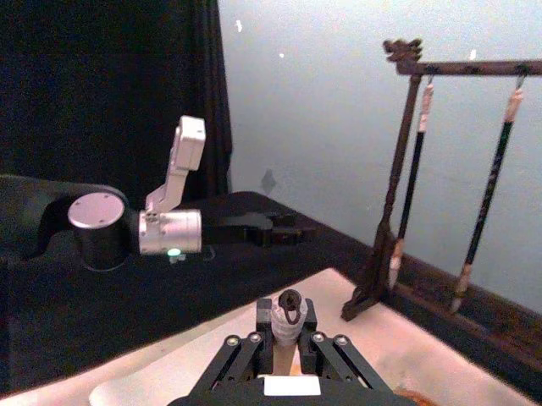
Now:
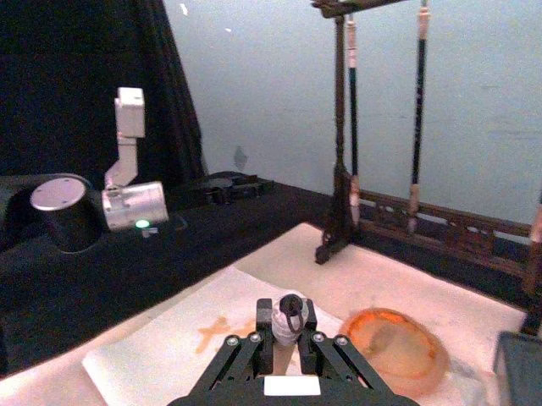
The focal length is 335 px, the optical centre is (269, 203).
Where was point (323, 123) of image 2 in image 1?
[364, 168]
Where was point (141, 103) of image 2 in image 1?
[202, 138]
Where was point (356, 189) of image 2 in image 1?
[398, 253]
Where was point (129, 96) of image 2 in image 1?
[191, 128]
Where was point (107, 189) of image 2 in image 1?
[146, 213]
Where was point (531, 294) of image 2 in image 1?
out of view
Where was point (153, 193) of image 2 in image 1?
[191, 223]
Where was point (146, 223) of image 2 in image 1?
[178, 252]
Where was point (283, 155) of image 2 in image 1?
[315, 189]
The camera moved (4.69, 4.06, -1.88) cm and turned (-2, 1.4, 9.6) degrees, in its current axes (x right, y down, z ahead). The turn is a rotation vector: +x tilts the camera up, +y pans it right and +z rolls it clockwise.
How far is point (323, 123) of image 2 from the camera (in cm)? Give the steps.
Same point in image 1: (364, 168)
Lens distortion: small
Without the rotation = (364, 168) rotated by (2, -1.4, -9.6) degrees = (348, 142)
Disparity in x = 348 - 323 = 25 px
Pixels from centre = 348 - 269 = 79 px
Depth = (focal length * move right - pixels from centre * move ahead) / disparity = (335 * 4.69 - 79 * (-1.88)) / 25 = (1571.15 - (-148.52)) / 25 = 1719.67 / 25 = 68.8 cm
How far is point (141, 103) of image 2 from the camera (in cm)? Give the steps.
Same point in image 1: (202, 138)
Lens distortion: small
Without the rotation = (202, 138) rotated by (2, -1.4, -9.6) degrees = (182, 138)
Disparity in x = 182 - 141 = 41 px
Pixels from centre = 182 - 269 = -87 px
Depth = (focal length * move right - pixels from centre * move ahead) / disparity = (335 * 4.69 - (-87) * (-1.88)) / 41 = (1571.15 - 163.56) / 41 = 1407.59 / 41 = 34.3 cm
